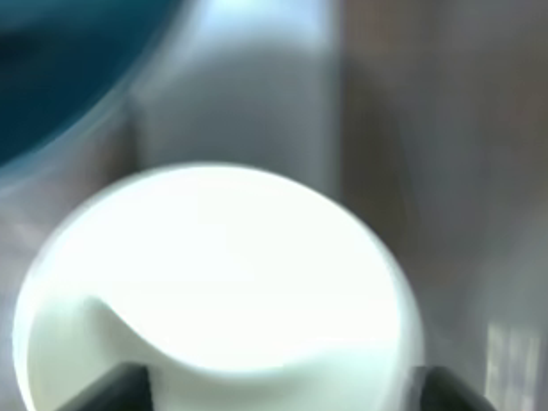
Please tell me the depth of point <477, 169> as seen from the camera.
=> 24.3 centimetres.
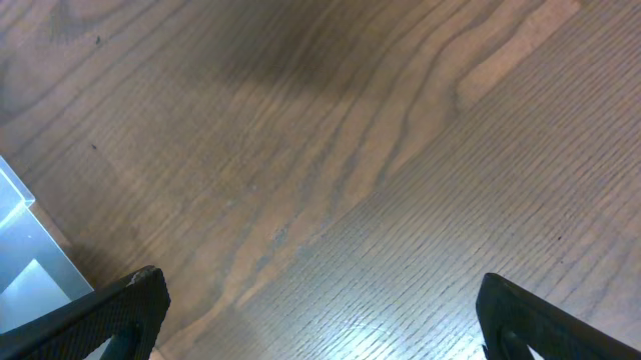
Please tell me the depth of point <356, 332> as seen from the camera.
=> 24.0 centimetres.
